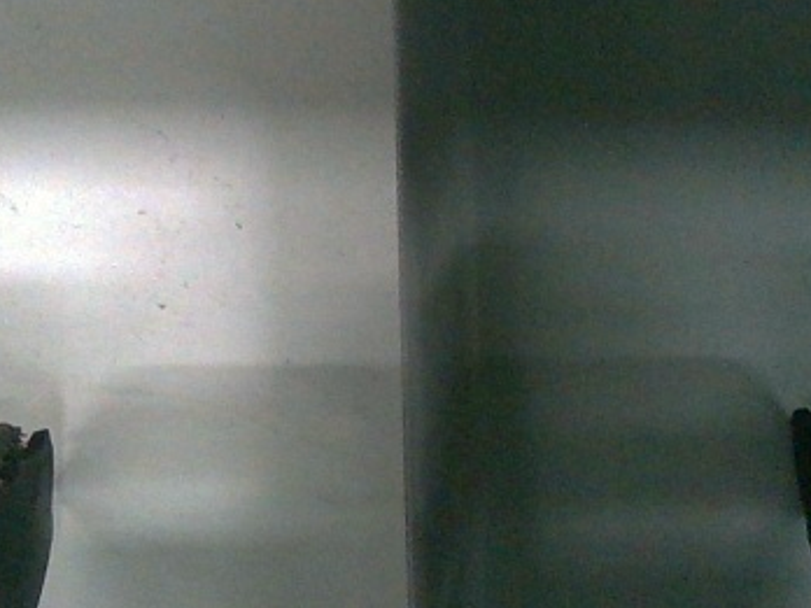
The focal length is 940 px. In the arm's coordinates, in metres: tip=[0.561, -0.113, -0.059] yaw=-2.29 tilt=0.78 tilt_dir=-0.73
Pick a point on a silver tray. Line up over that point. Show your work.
Silver tray: at (683, 124)
Spot straight below the gripper: (414, 448)
Gap right in the image ≈ 0.033 m
Gap up in the image ≈ 0.037 m
Image right, in the arm's axes = (cos(yaw), sin(yaw)) = (cos(-2.29), sin(-2.29)) = (-0.659, -0.752)
Image up, in the arm's axes = (-sin(yaw), cos(yaw)) = (0.752, -0.659)
Move = gap right * image right + gap up * image up = 0.033 * (-0.659, -0.752) + 0.037 * (0.752, -0.659) = (0.006, -0.049) m
New position = tip + move = (0.561, -0.113) + (0.006, -0.049) = (0.567, -0.162) m
Length of the move = sqrt(0.006^2 + (-0.049)^2) = 0.049 m
Lined up to begin with (within 0.02 m)? 0.049 >= 0.02, so no
